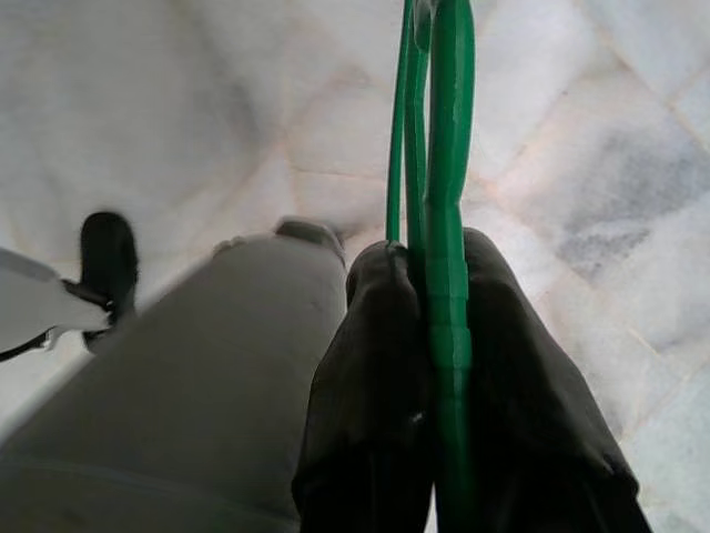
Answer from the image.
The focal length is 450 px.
The camera is separated from pixel (34,154) by 57 cm.
Relative to the camera, pixel (437,422) sits at a depth of 6 cm.
A straight line from pixel (650,102) to pixel (612,48) would be 9 cm long.
